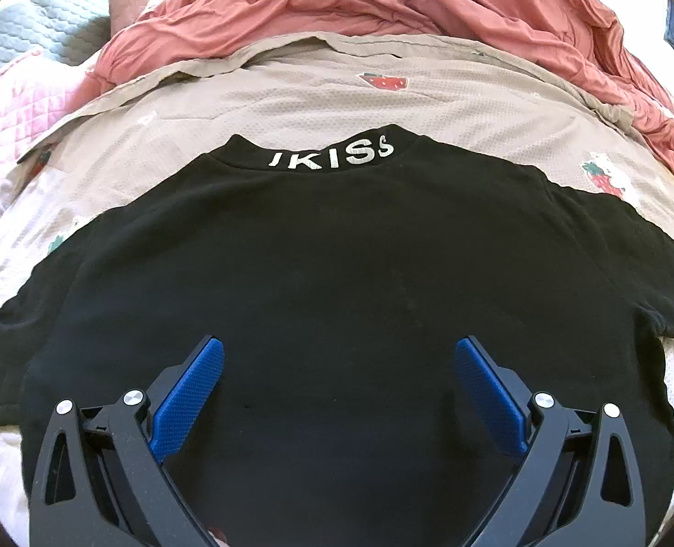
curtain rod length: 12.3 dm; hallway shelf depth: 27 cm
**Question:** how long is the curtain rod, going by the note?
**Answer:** 12.3 dm

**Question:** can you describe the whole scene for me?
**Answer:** a black top with white lettering on its collar is spread out flat on a pale fabric with a fruit print. a crumpled pinkish-red cloth lies behind it, with some pink quilted fabric off to the left. two dark gripper fingers with blue pads reach in from the bottom of the view.

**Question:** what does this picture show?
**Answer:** it shows a gripper with blue pads held over a black garment that's spread out on some light fabric.

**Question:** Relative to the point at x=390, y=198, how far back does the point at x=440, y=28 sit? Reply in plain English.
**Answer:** By about 18.9 centimeters.

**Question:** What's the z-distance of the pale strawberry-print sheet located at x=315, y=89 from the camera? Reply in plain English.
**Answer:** About 25.7 centimeters.

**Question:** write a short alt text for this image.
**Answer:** a black shirt laid flat on patterned bedding in front of a two-fingered gripper.

